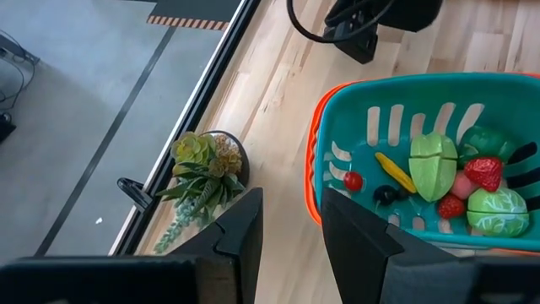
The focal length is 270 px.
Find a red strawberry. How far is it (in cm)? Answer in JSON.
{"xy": [483, 170], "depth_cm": 26.9}
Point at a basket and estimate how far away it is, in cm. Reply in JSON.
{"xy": [374, 113], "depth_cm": 33.4}
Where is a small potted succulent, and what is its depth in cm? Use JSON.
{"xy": [211, 169], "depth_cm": 30.4}
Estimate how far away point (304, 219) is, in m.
0.358
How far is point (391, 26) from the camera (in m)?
0.268
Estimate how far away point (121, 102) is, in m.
1.823
